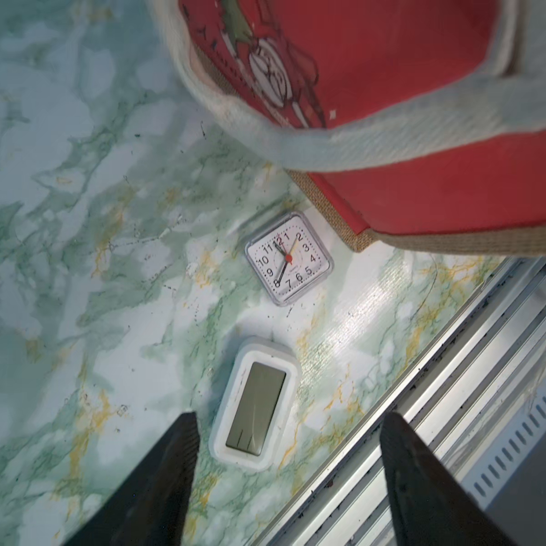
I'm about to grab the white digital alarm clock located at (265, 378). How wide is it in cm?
5.4 centimeters
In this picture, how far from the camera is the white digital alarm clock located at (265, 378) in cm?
24.0 centimeters
